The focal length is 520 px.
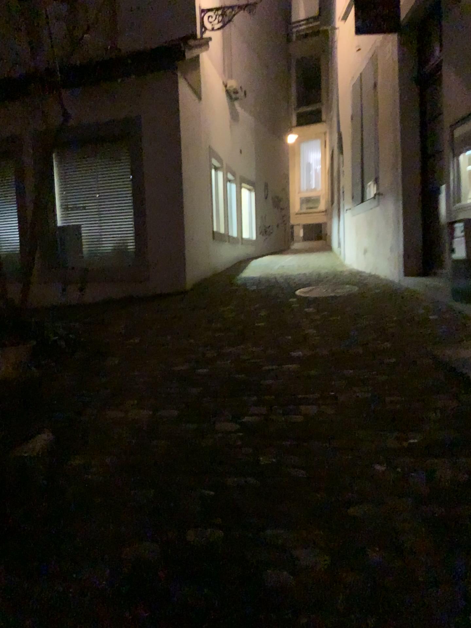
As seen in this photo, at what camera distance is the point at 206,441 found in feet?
7.45

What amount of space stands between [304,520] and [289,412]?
83 centimetres

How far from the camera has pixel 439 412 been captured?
2.39 meters

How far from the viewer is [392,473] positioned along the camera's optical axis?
1980 mm

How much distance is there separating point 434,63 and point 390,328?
2485mm

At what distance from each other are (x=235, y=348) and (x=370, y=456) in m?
1.68

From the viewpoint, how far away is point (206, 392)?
2.86m

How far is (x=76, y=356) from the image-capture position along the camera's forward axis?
3652 millimetres

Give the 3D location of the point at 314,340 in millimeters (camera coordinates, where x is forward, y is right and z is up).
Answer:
(3717, 567, -242)

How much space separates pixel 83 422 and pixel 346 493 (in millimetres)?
1314

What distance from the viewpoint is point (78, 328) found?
4.36 meters

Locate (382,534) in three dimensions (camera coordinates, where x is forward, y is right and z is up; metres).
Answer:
(1.67, 0.47, -0.73)

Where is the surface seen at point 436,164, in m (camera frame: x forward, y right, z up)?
(4.62, 1.79, 1.27)

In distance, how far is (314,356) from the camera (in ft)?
11.1

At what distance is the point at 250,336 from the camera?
396 cm

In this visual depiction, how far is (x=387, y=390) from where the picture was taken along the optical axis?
108 inches
